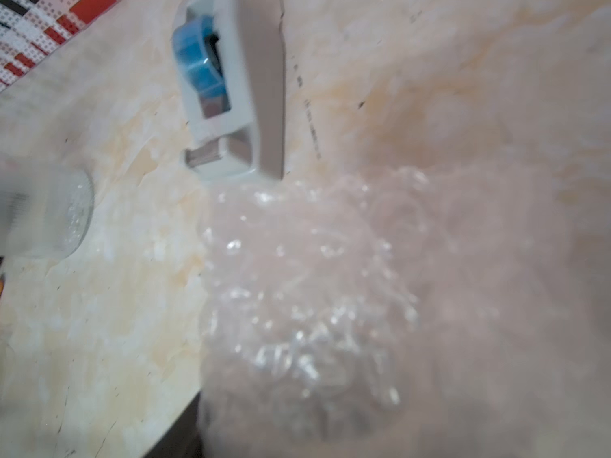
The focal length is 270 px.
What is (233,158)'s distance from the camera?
15.5 cm

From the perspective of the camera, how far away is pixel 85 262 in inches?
10.72

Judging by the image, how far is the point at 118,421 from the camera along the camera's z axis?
223 millimetres

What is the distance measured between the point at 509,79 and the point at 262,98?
137mm

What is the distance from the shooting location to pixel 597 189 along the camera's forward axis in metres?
0.112

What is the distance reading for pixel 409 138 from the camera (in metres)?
0.151

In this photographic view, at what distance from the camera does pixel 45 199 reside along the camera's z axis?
0.821 ft

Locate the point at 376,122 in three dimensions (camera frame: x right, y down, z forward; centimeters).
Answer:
(4.3, -6.0, 16.1)

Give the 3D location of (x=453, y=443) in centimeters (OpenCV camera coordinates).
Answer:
(4.9, 6.7, 9.0)

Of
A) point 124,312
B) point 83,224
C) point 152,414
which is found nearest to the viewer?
point 152,414

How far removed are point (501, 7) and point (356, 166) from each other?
0.109 metres

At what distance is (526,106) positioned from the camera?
12.8 centimetres

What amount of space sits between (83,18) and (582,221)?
0.571m

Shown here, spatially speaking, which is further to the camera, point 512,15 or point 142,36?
point 142,36

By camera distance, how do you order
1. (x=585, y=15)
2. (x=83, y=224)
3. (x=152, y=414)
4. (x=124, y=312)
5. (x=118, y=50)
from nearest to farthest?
(x=585, y=15)
(x=152, y=414)
(x=124, y=312)
(x=83, y=224)
(x=118, y=50)

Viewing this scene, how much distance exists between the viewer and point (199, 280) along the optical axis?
207mm

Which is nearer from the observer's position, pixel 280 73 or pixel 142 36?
pixel 280 73

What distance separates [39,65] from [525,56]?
1.787ft

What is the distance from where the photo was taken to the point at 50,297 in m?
0.290

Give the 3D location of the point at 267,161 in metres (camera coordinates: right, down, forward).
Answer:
(-0.023, -0.040, 0.171)

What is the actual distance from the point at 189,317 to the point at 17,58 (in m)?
0.518

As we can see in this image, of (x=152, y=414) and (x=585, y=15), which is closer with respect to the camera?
(x=585, y=15)

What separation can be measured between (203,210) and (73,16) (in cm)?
38.9
